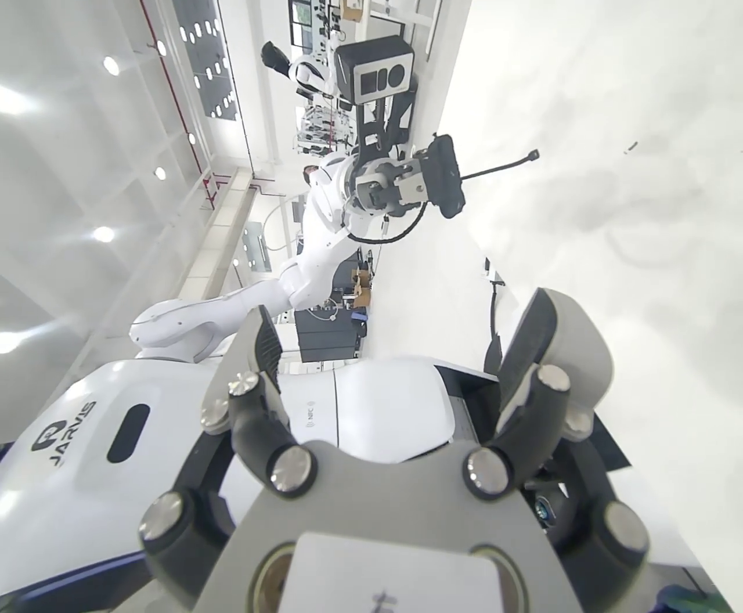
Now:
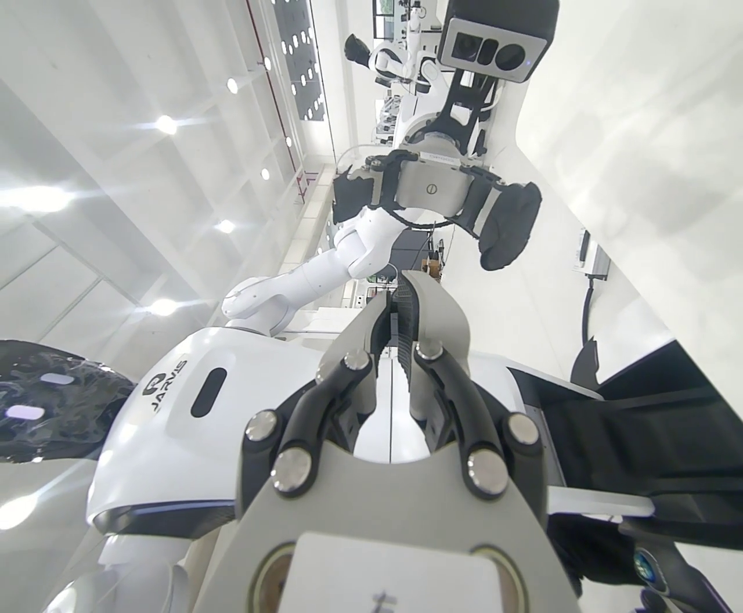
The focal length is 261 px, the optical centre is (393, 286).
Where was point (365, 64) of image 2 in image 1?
[285, 73]
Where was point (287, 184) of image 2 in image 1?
[190, 186]
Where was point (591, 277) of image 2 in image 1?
[494, 283]
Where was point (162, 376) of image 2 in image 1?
[62, 424]
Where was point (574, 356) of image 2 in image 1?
[485, 350]
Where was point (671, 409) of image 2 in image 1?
hidden
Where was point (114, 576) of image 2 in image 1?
out of view
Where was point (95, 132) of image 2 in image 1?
out of view
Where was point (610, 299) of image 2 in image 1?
[508, 301]
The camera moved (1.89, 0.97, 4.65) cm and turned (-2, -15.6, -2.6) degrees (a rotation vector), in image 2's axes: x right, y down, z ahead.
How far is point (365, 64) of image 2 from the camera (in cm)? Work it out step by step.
In image 1: (285, 73)
Lens distortion: small
Corrected for the turn = (285, 73) rotated by (2, 15.6, 2.6) degrees = (369, 69)
Disparity in y = 69 − 64 = 5 px, too small to triangulate
Depth by eye ≈ 257.7 cm
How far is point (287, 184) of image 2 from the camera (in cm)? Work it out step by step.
In image 1: (190, 186)
Lens distortion: small
Corrected for the turn = (190, 186) rotated by (2, 15.6, 2.6) degrees = (288, 184)
Disparity in x = 288 − 287 = 1 px, too small to triangulate
Depth by eye ≈ 685.0 cm
